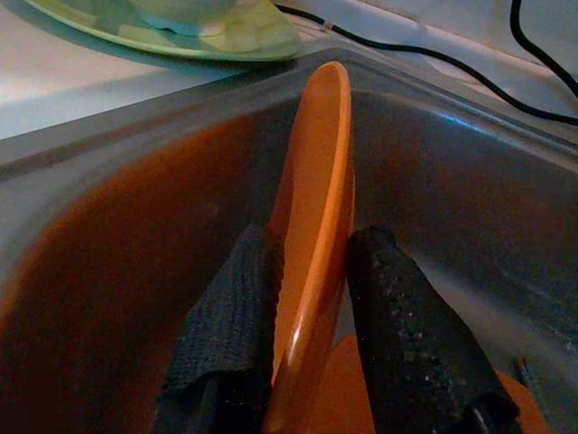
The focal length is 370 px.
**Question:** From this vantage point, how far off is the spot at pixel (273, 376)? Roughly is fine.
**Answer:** ~7 centimetres

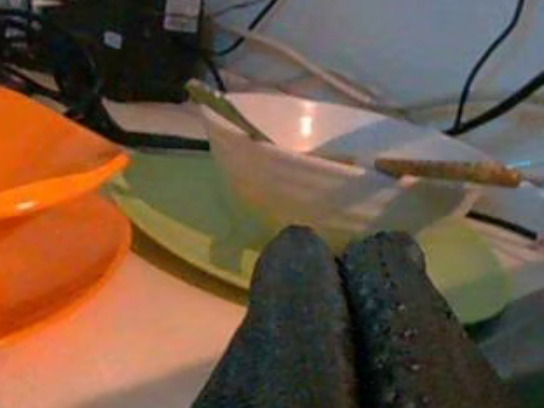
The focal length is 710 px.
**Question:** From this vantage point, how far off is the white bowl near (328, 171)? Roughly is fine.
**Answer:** ~29 centimetres

